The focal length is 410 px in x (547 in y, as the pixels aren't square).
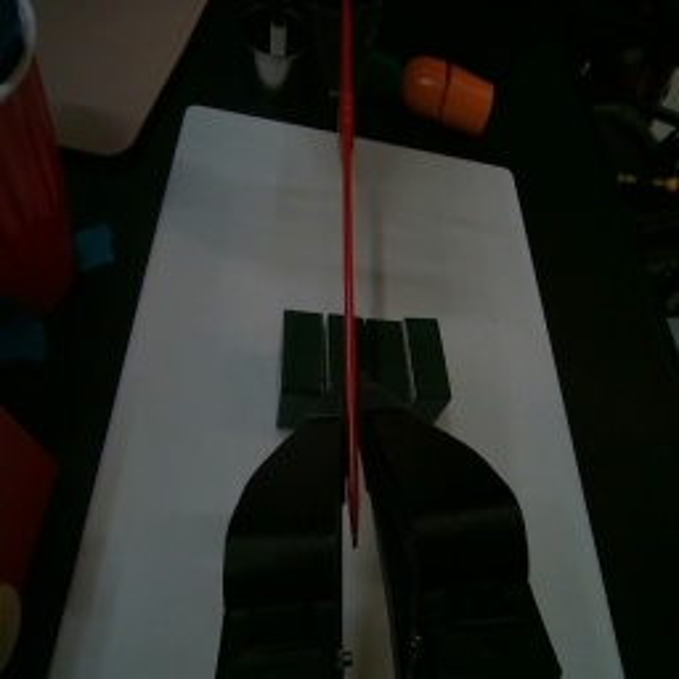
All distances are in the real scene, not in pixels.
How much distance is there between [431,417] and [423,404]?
1.5 cm

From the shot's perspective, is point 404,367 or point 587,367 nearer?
point 404,367

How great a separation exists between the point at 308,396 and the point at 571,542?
15.7 centimetres

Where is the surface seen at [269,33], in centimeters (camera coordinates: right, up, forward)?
(-5.7, 18.9, 32.8)

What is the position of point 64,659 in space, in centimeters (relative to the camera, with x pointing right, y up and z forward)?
(-11.3, -9.7, 16.7)

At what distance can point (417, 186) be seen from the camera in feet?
1.043

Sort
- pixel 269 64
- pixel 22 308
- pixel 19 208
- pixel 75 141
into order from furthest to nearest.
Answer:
pixel 269 64
pixel 75 141
pixel 22 308
pixel 19 208

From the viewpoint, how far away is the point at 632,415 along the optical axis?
26.8 centimetres

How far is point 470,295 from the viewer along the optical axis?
28.3 centimetres

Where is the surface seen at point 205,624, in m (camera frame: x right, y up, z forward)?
(-0.059, -0.092, 0.178)

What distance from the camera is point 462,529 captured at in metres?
0.072

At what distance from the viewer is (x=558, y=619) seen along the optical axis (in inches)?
8.03

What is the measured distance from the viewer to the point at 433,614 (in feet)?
0.229

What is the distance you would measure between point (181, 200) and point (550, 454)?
0.264m

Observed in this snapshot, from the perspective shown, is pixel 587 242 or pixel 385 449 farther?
pixel 587 242

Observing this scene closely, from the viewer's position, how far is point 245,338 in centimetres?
24.0

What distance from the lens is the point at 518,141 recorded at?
0.366 metres

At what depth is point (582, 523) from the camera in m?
0.228

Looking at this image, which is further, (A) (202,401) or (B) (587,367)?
(B) (587,367)

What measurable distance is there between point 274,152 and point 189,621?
0.779ft

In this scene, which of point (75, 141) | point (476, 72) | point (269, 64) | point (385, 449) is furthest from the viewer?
point (476, 72)

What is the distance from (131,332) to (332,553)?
0.199 meters

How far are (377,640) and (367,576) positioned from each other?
0.85 inches
